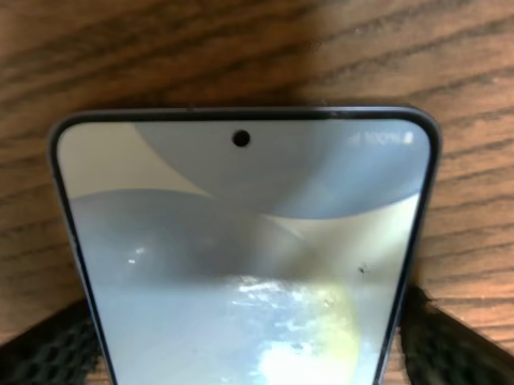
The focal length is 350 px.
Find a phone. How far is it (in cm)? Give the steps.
Location: (243, 209)
Edge pixels: (73, 245), (413, 245)
Size in the image = 413 - 73 = 340 px
Real size ≈ 7.9 cm
Depth = focal length × real size / size in the image = 350 × 7.9 / 340 = 8.1 cm
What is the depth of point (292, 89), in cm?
6.9
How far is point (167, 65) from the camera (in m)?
0.07
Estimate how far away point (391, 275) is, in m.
0.08
